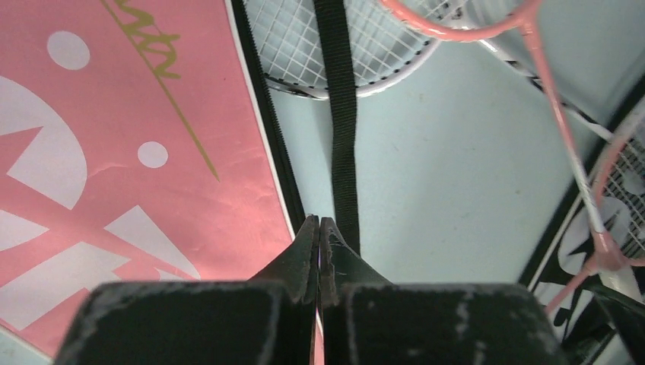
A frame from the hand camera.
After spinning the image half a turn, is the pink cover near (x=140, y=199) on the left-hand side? no
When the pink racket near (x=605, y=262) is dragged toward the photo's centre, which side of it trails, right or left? right
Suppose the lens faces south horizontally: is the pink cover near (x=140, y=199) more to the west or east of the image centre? east
